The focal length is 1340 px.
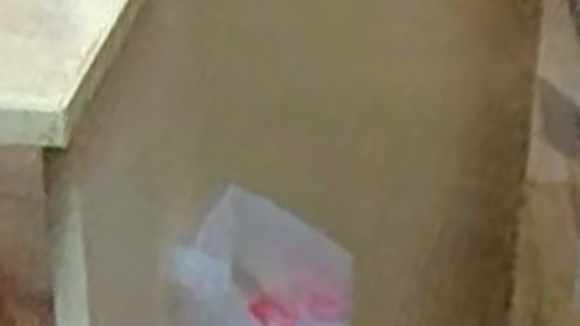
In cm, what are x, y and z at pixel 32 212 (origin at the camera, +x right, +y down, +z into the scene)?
(-24.8, 4.8, 128.7)

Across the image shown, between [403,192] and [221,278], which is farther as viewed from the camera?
[403,192]

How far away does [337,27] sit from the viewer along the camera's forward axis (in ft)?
4.078

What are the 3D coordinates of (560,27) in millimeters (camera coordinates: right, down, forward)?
(220, -110, 1107)

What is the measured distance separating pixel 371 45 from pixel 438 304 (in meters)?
0.259

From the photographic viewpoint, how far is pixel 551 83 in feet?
3.749

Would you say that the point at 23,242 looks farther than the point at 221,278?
Yes

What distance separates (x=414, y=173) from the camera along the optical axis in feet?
4.074

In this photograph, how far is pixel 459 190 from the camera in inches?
48.00

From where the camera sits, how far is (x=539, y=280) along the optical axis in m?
1.189

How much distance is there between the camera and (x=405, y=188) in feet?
4.101

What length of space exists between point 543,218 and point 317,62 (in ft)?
0.846

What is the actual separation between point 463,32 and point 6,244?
0.481 m

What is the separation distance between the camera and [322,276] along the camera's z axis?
1.201 meters

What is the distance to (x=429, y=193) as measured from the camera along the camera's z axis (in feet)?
4.058

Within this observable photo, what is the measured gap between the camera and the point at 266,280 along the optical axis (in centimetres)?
120.7

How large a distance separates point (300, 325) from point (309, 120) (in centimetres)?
20.1

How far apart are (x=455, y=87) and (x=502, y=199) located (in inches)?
4.24

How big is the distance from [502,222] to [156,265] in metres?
0.337

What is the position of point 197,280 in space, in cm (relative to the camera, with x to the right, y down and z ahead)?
(-7.3, 9.2, 105.7)
